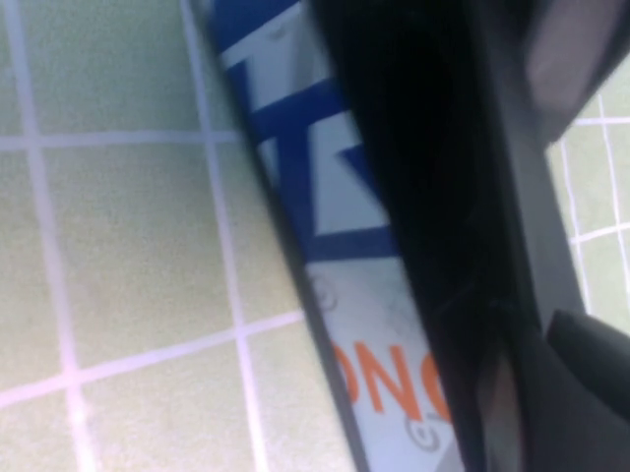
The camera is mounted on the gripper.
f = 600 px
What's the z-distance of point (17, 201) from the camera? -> Around 11.9 centimeters.
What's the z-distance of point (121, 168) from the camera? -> Around 13.2 centimeters.
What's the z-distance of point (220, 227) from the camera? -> Around 14.6 centimeters.
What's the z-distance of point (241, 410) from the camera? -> Around 14.5 centimeters.
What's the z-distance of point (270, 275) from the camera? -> Around 15.4 centimeters.
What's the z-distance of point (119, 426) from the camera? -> Around 12.6 centimeters.
